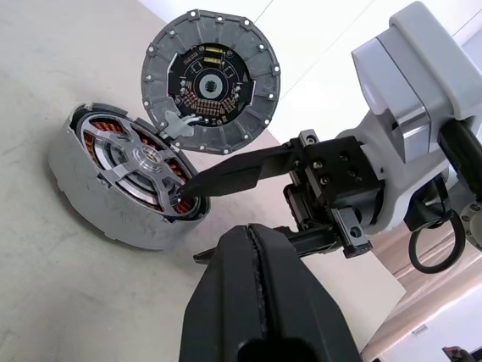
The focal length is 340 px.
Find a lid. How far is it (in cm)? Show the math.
Pixel: (212, 69)
Opposite edges: (142, 71), (279, 93)
Apparent size = sqrt((279 - 142)**2 + (93 - 71)**2) = 139 px
True size ~ 8.6 cm
Distance from the camera = focal length * true size / apparent size = 340 * 8.6 / 139 = 21.0 cm
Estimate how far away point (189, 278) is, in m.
0.192
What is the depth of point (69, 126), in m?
0.162
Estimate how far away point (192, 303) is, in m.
0.069
